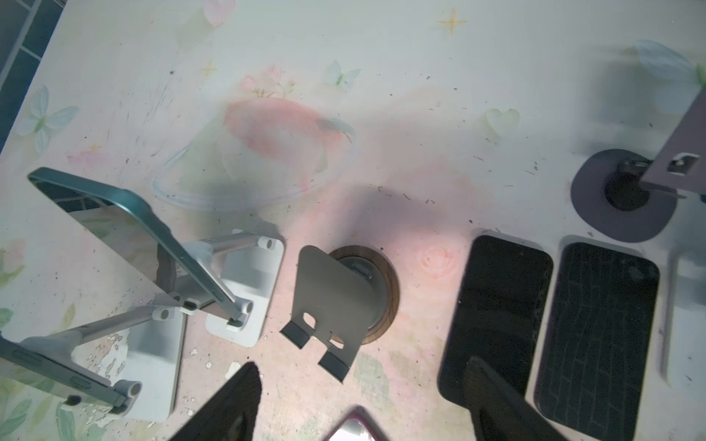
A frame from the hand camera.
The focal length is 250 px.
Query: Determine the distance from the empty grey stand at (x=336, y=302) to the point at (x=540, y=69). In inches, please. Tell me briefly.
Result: Estimated: 12.7 inches.
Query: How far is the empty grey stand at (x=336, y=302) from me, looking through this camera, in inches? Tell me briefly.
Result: Roughly 7.4 inches.
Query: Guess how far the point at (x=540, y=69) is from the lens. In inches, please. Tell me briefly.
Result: Approximately 10.9 inches.
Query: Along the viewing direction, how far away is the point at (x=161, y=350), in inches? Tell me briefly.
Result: Looks like 10.9 inches.
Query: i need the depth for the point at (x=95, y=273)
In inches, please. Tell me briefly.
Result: 12.7 inches, roughly.
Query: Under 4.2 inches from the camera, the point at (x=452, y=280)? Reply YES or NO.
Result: NO
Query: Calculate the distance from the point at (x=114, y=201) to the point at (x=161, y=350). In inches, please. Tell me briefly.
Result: I get 9.1 inches.
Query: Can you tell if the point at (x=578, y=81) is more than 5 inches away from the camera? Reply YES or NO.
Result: YES
